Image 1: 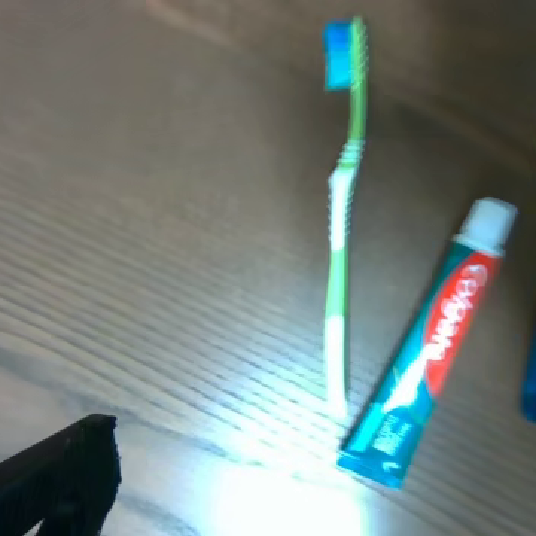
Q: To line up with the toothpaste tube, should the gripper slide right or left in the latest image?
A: right
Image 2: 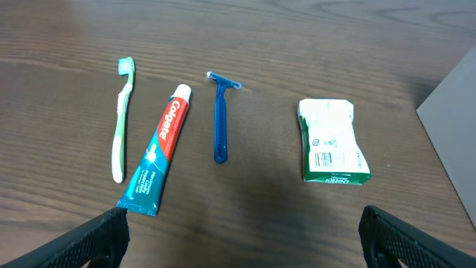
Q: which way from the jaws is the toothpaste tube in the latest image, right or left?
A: left
